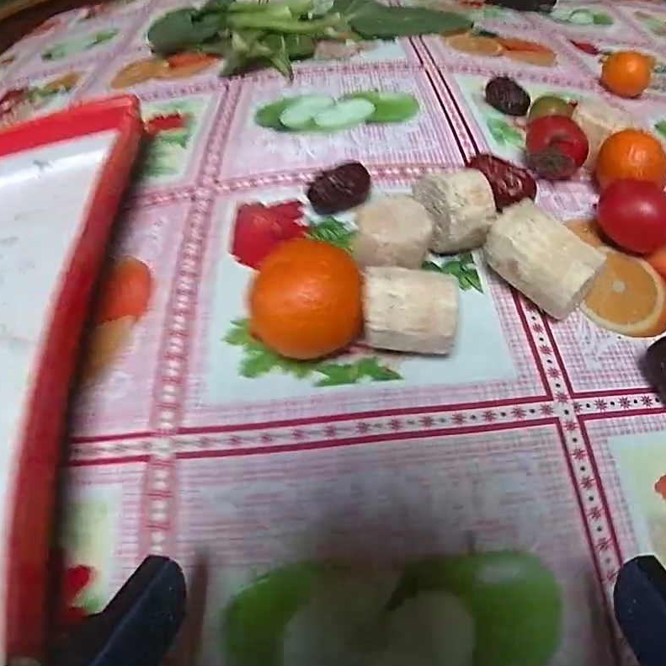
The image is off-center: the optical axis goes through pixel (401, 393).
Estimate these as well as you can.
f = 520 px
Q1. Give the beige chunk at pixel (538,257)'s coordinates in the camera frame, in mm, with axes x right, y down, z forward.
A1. (45, -49, 158)

